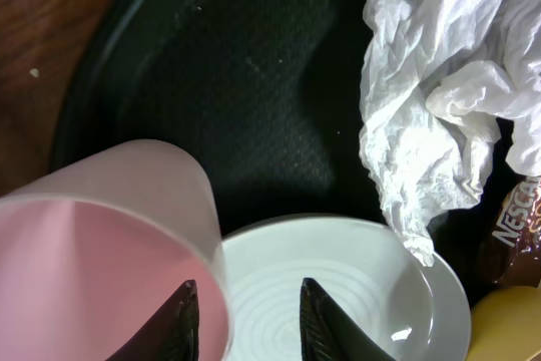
**Robot, is the plate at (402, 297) under 10 cm from your finger tips?**
no

**Robot, is the yellow bowl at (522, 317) under 8 cm from your finger tips?**
no

